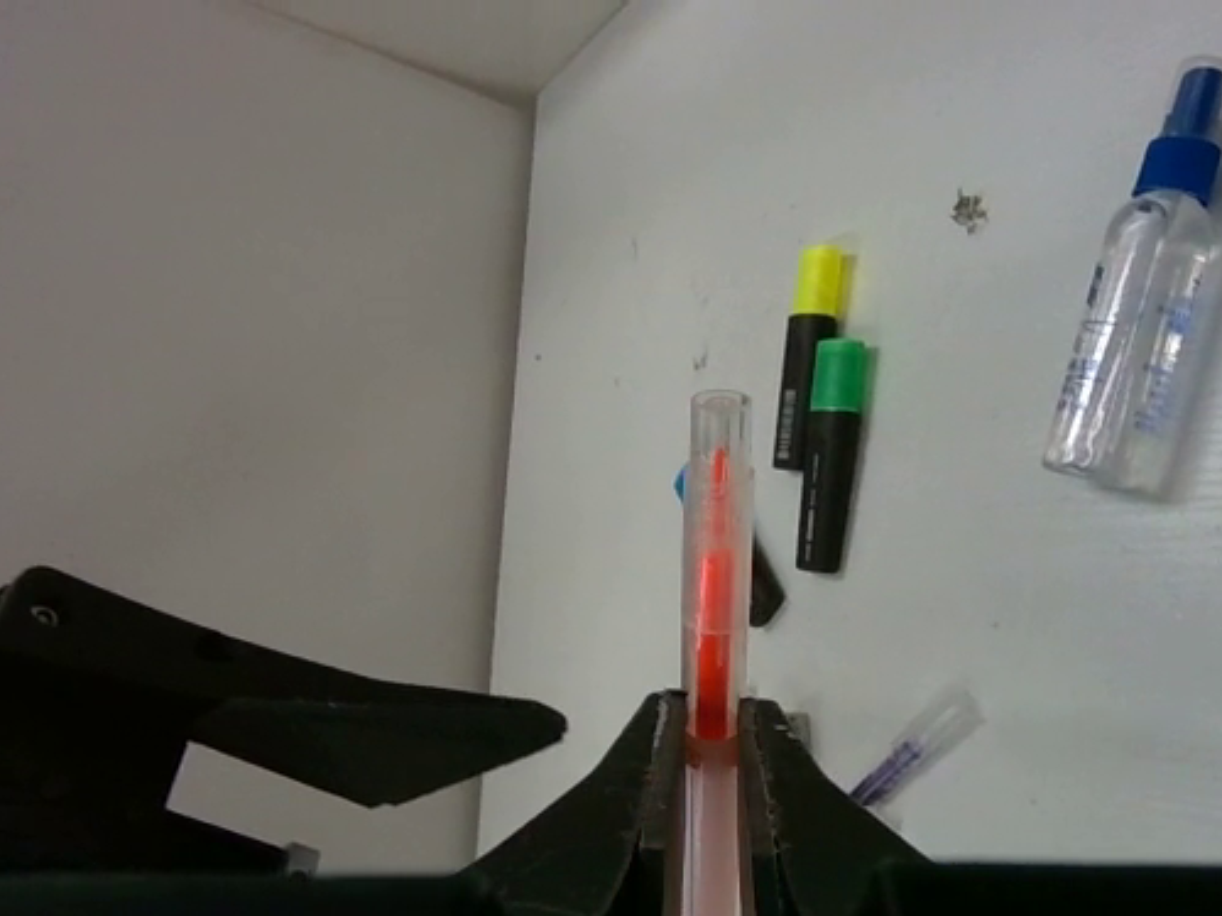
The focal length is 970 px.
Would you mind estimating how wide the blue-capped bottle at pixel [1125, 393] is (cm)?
I'd put it at 3 cm.
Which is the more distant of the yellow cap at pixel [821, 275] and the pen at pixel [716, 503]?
Probably the yellow cap.
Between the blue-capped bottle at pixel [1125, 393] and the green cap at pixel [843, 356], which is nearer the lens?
The blue-capped bottle is the nearer one.
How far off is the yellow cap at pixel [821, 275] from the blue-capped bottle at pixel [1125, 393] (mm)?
That's roughly 189 mm.
